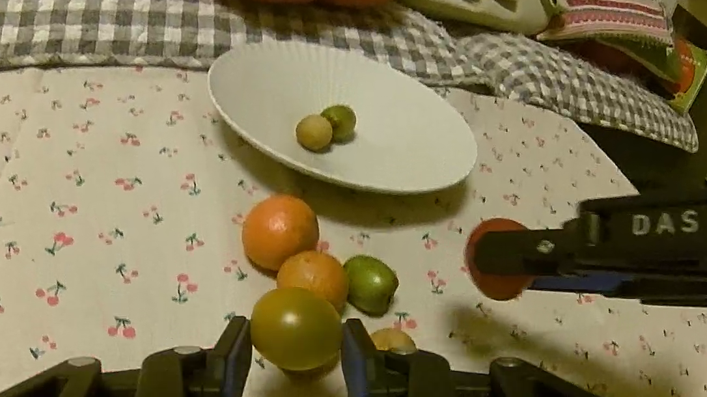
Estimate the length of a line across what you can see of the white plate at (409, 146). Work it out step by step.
Physical size ≈ 20.6 cm
Edge pixels: (211, 67), (473, 166)
Size in the image = √((473 - 211)² + (166 - 67)²) = 280 px
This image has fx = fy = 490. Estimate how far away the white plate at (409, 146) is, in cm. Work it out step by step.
Distance from the camera = focal length × physical size / size in the image = 490 × 20.6 / 280 = 36.0 cm
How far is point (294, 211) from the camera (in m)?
0.251
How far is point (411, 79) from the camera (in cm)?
42.1
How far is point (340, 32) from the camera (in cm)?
47.5
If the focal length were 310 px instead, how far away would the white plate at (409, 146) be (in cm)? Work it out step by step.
Distance from the camera = focal length × physical size / size in the image = 310 × 20.6 / 280 = 22.8 cm
